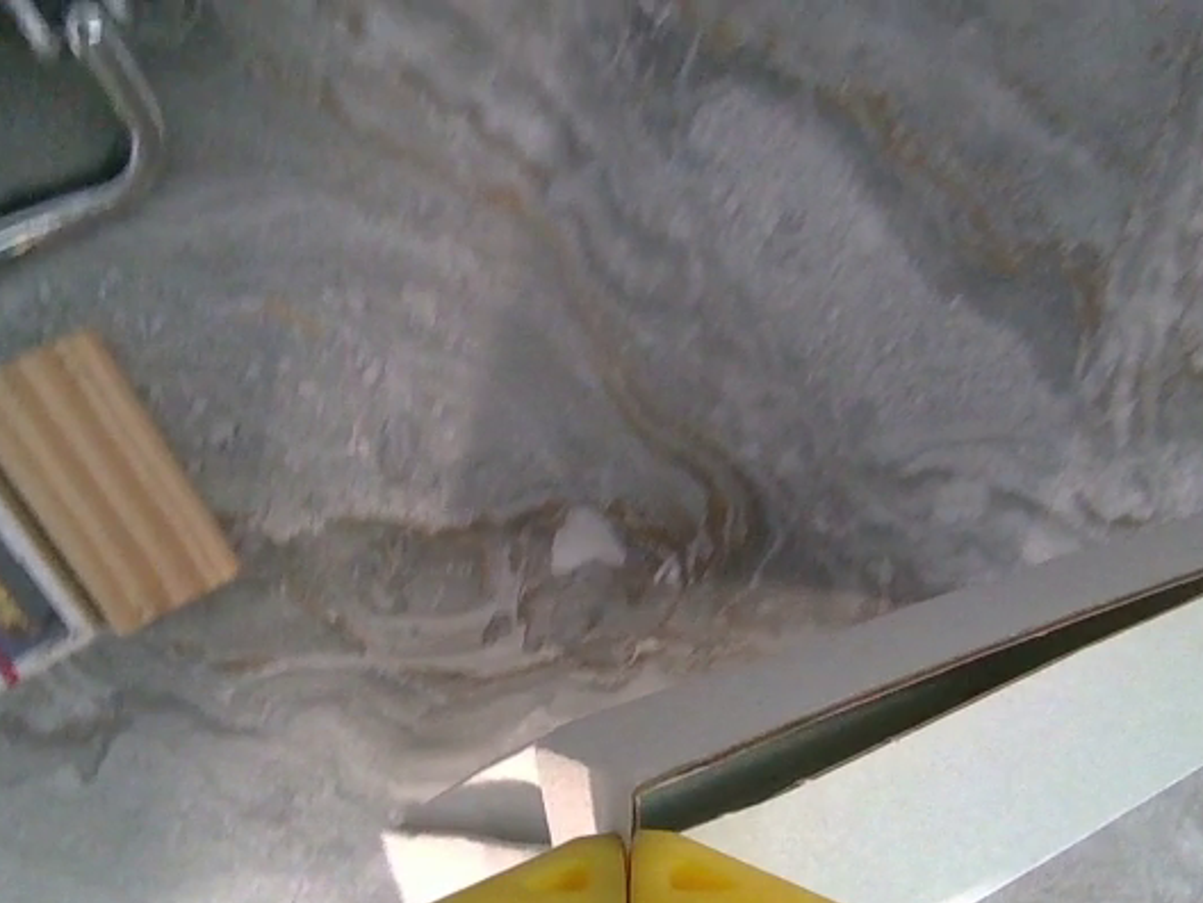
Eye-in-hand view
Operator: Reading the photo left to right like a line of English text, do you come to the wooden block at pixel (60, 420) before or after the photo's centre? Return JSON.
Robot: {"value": "before"}
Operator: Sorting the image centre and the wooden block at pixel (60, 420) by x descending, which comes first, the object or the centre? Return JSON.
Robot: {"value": "the centre"}
